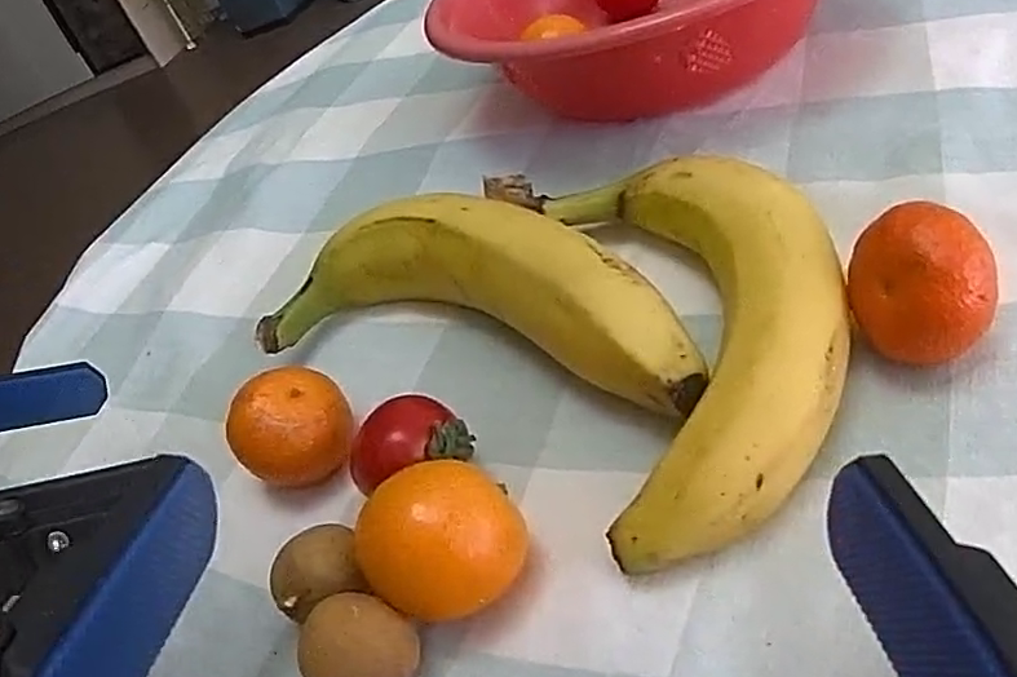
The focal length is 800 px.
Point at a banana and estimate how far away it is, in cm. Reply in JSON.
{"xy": [511, 262], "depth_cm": 22.5}
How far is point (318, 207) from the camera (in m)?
0.367
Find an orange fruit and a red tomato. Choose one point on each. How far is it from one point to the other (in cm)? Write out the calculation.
Orange fruit: at (919, 281), depth ~ 16.2 cm
Red tomato: at (402, 432), depth ~ 19.7 cm
Difference in the image plane ~ 12.6 cm
Depth difference = 19.7 - 16.2 = 3.5 cm
Straight-line distance = sqrt(difference in the image plane**2 + depth difference**2) = sqrt(12.6**2 + 3.5**2) = 13.1 cm
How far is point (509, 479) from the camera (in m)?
0.203
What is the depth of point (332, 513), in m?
0.217
